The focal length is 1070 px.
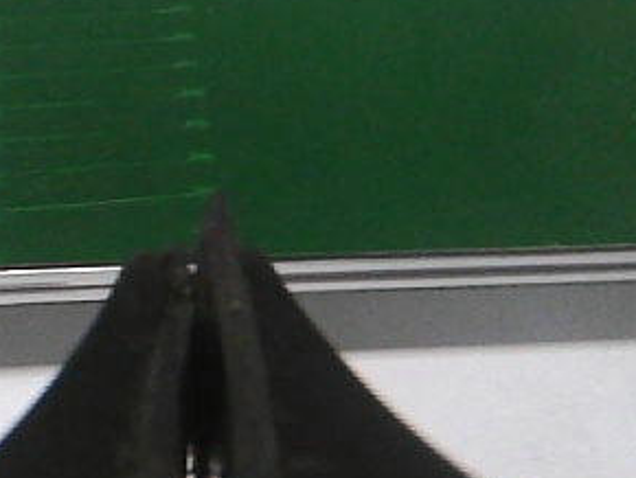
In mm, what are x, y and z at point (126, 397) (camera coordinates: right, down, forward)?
(-15, 12, 84)

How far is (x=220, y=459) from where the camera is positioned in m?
0.097

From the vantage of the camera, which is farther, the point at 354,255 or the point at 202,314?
the point at 354,255

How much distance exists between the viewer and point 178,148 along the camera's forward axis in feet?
1.264

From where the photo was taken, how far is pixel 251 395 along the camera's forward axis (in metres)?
0.085

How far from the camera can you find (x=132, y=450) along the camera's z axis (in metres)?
0.076

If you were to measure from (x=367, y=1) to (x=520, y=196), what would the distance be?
4.16 inches

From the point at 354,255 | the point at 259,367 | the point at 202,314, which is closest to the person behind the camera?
the point at 259,367

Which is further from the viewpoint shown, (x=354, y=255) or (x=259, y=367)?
(x=354, y=255)

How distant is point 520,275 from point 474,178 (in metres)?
0.037

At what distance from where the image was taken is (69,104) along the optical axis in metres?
0.386

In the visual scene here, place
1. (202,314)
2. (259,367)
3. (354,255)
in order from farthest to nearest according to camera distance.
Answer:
(354,255) → (202,314) → (259,367)

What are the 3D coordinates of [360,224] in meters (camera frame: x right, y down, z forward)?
(0.015, -0.005, 0.382)

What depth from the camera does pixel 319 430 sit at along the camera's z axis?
8.0 centimetres

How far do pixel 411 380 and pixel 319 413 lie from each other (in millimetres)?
356

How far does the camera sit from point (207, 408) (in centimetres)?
10.6

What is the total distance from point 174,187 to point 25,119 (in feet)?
0.198

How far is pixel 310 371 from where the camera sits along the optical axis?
8.9 centimetres

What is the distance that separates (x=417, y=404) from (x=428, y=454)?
0.356 meters

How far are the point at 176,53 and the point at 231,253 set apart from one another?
1.014 ft

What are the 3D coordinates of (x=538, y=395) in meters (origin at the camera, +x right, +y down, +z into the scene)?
(0.083, 0.058, 0.442)

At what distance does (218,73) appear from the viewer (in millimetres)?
408
